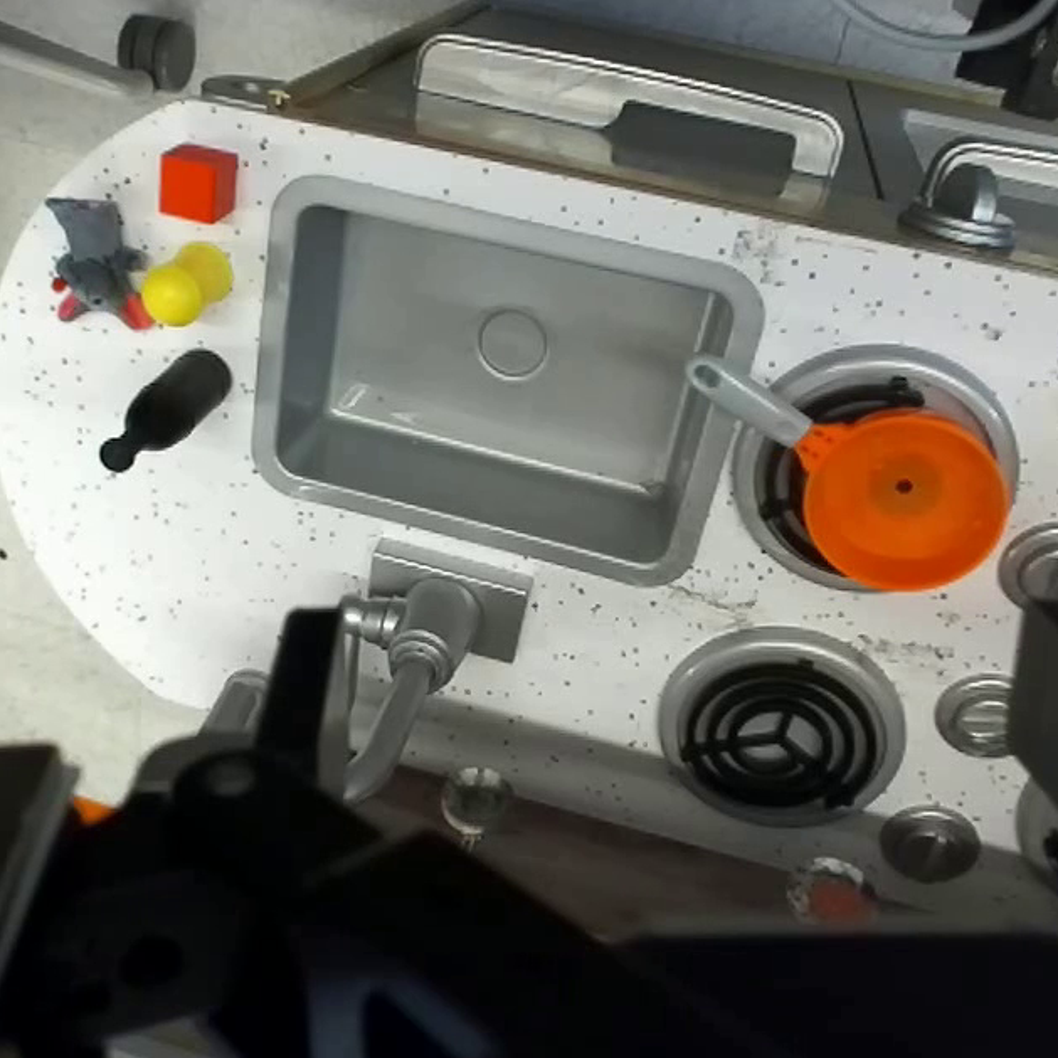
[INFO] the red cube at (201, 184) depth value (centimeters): 60
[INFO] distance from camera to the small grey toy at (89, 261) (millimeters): 631
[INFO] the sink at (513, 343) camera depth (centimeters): 70
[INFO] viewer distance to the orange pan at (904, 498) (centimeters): 59
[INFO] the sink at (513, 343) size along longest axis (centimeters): 25
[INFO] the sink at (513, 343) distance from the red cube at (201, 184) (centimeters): 20
